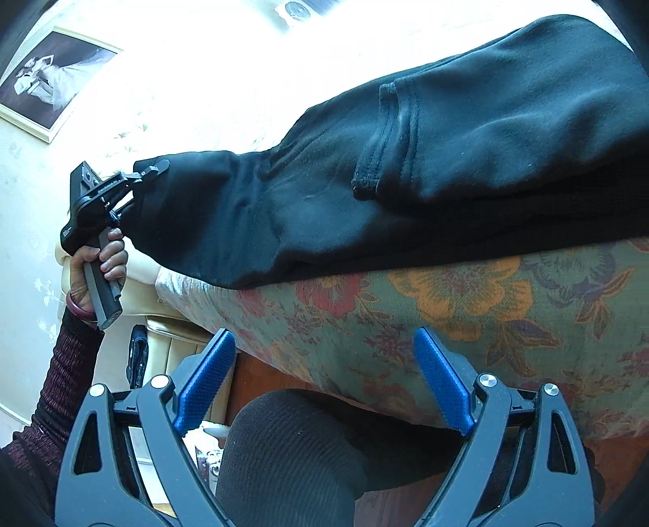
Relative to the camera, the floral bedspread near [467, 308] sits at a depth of 11.6 centimetres.
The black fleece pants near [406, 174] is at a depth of 11.6 centimetres.
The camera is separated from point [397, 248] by 14.2 centimetres.
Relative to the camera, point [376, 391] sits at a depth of 20.4 centimetres.
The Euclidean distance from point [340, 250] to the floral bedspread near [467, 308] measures 8.6 centimetres.
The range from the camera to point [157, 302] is 92.1 centimetres.
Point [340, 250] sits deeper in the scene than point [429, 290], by 2.8 centimetres.
